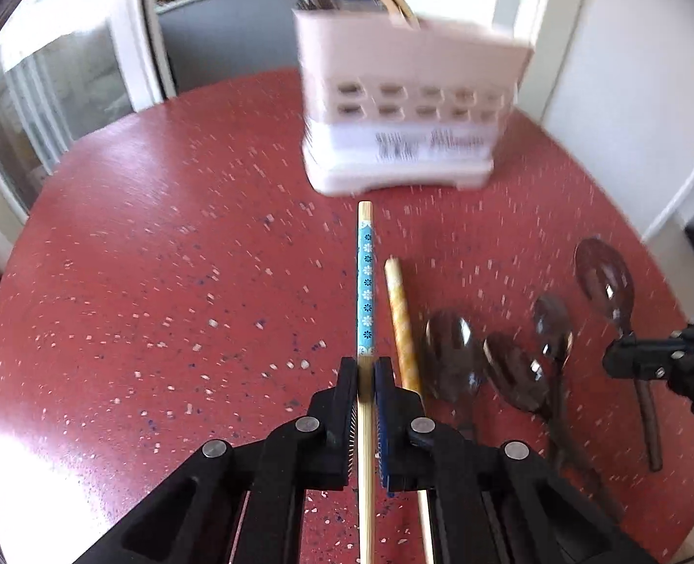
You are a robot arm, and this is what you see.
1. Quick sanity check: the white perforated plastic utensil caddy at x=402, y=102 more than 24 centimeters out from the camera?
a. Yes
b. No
b.
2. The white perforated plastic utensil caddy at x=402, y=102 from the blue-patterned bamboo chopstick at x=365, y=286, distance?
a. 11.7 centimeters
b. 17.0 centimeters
a.
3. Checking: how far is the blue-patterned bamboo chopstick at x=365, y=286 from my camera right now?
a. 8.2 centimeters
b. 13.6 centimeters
b.
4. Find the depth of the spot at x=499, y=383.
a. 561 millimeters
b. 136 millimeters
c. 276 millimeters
b.
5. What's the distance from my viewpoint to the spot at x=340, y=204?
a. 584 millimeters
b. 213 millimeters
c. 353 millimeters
b.
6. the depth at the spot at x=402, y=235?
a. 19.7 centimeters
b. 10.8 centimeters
a.
